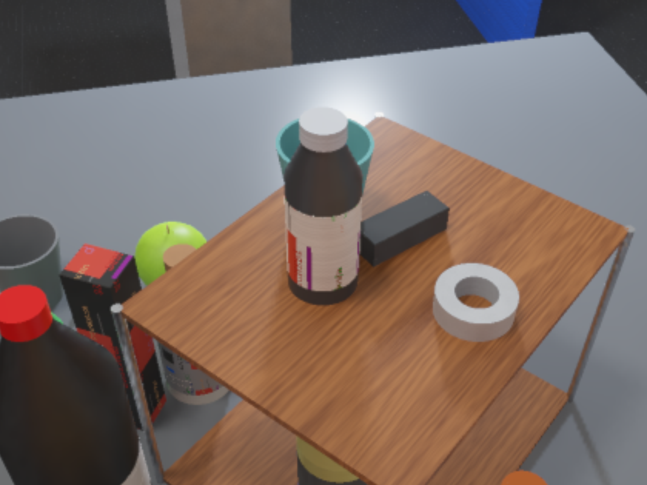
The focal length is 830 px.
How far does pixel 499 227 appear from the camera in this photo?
0.658m

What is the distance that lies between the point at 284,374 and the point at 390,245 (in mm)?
136

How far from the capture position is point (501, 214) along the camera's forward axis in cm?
66.9

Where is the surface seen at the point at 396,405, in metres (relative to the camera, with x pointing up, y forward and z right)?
(-0.106, 0.529, 0.047)

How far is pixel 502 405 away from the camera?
799 millimetres

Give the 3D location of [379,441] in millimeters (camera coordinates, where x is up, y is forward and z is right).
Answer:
(-124, 509, 35)

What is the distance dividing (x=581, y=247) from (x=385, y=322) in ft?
0.582

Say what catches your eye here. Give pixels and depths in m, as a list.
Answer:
- block (402,227): 0.622 m

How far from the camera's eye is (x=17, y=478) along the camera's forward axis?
1.773ft

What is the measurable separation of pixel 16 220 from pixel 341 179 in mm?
495

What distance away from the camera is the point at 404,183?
69.8 cm

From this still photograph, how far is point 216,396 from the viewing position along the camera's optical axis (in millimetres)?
809

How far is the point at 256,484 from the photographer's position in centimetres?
73.6

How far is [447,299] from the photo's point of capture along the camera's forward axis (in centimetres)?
57.3

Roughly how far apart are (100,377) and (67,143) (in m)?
0.667
